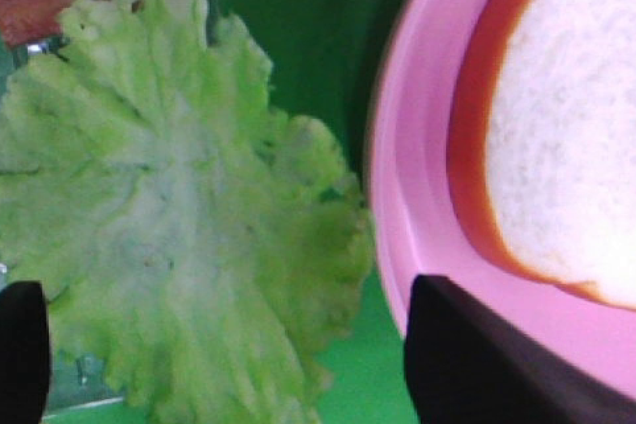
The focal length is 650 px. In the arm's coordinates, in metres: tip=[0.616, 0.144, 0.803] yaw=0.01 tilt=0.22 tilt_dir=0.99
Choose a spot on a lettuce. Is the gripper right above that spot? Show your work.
Lettuce: at (164, 263)
Going straight down, the gripper lands at: (208, 272)
Error right in the image ≈ -0.009 m
Error up in the image ≈ -0.005 m
Image right, in the arm's axes = (cos(yaw), sin(yaw)) = (cos(0.01), sin(0.01)) = (1.000, 0.010)
Image up, in the arm's axes = (-sin(yaw), cos(yaw)) = (-0.010, 1.000)
Move = error right × image right + error up × image up = -0.009 × (1.000, 0.010) + (-0.005) × (-0.010, 1.000) = (-0.009, -0.005) m
Goal = tip + move = (0.616, 0.144) + (-0.009, -0.005) = (0.607, 0.139) m
Length of the move = √((-0.009)² + (-0.005)²) = 0.010 m
Lined up (within 0.02 m)? 0.010 < 0.02, so yes
